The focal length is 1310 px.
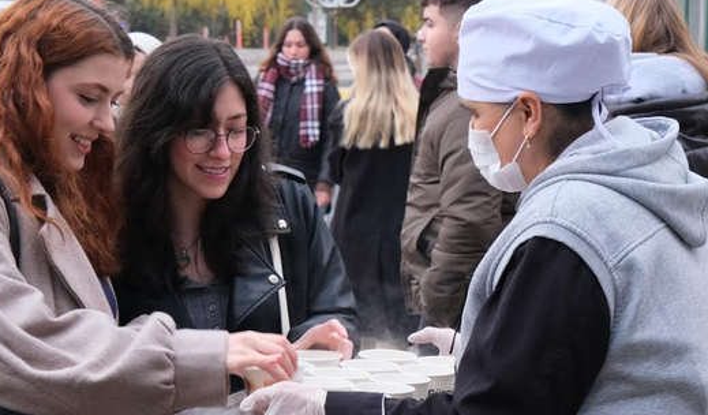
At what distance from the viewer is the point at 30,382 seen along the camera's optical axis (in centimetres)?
221

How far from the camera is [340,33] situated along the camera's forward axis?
176 ft

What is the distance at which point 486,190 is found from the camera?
5.29 metres

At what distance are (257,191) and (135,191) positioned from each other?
0.96ft

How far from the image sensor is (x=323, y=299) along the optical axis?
325 cm

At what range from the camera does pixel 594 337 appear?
6.95ft

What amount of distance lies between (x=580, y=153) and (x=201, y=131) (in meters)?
1.07

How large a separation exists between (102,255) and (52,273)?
0.26m

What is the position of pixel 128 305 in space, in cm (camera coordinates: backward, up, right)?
(-301, -22, -52)

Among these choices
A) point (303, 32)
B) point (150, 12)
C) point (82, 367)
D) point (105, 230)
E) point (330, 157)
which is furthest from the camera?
point (150, 12)

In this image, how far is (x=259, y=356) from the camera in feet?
8.04

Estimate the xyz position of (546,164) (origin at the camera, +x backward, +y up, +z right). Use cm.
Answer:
(-235, 8, 34)

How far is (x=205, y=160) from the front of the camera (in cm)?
304

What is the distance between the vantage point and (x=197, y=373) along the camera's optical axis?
7.80ft

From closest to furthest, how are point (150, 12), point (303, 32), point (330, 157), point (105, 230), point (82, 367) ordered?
point (82, 367)
point (105, 230)
point (330, 157)
point (303, 32)
point (150, 12)

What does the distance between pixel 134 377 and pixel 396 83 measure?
5.78 meters

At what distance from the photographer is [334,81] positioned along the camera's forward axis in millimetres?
9847

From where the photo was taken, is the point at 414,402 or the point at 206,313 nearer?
the point at 414,402

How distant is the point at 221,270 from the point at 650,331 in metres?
1.23

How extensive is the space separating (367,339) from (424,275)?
2633mm

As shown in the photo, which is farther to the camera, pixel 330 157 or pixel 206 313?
pixel 330 157

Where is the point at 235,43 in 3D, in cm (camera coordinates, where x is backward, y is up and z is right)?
(-4881, 610, -441)
